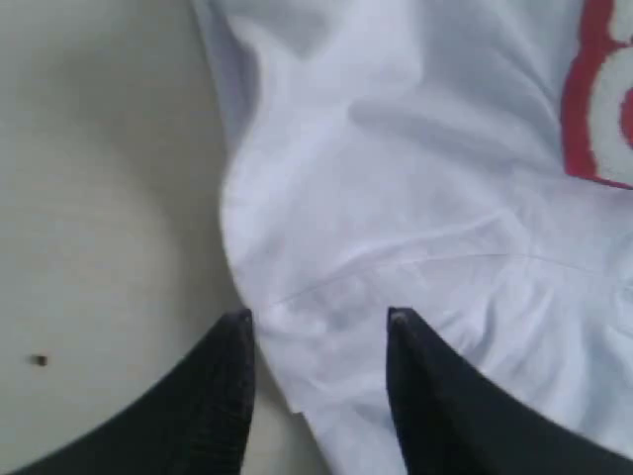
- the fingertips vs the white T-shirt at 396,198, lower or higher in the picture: lower
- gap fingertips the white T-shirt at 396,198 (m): 0.111
